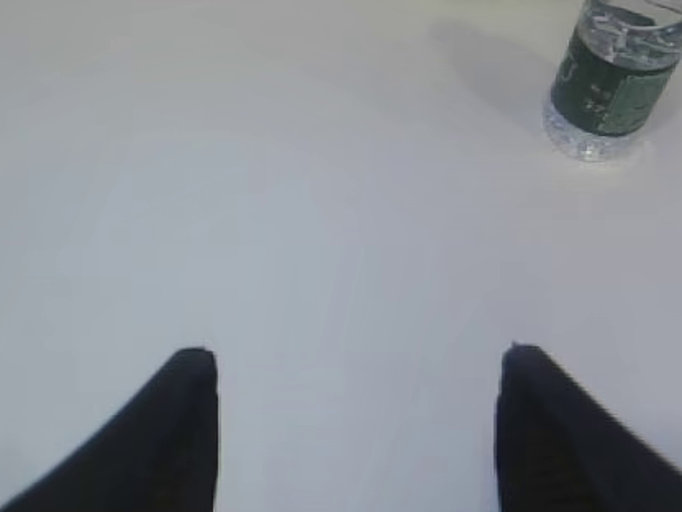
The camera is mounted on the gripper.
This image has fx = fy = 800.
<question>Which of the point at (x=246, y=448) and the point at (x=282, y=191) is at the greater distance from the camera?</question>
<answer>the point at (x=282, y=191)</answer>
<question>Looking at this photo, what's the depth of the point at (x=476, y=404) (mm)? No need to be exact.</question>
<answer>~406 millimetres</answer>
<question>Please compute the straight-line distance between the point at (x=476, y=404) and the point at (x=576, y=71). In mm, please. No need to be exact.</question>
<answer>~192 millimetres</answer>
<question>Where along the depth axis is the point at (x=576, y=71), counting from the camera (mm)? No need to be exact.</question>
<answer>~446 millimetres</answer>
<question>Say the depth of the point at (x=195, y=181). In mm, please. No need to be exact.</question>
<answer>~469 millimetres</answer>
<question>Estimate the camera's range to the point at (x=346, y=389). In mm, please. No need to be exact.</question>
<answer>~407 millimetres</answer>
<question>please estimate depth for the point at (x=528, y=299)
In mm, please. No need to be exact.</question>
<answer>~439 millimetres</answer>
